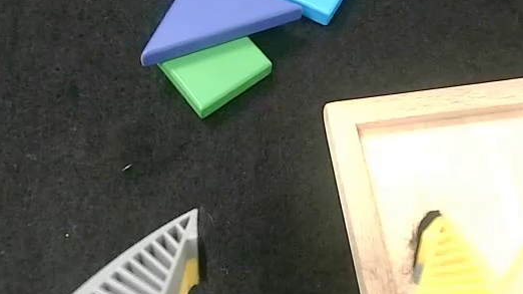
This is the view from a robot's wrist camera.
How wide must the gripper open to fit around the green square? 2.3 cm
Next: overall length of the green square. 3.5 cm
How far is the green square near [217, 75] to the purple triangle near [217, 13]? 2.4 cm
